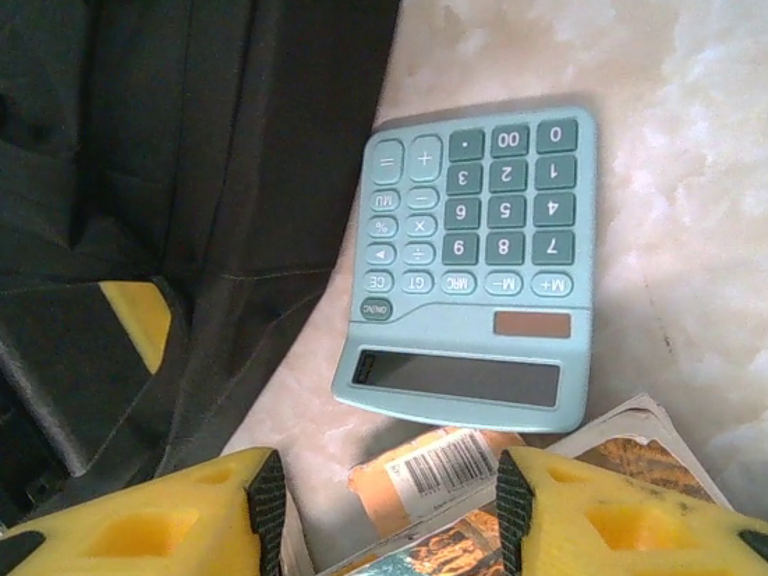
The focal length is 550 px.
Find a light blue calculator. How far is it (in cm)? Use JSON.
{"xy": [478, 261], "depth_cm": 25.5}
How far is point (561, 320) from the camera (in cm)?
23.3
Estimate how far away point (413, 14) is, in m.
0.298
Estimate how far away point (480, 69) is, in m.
0.279
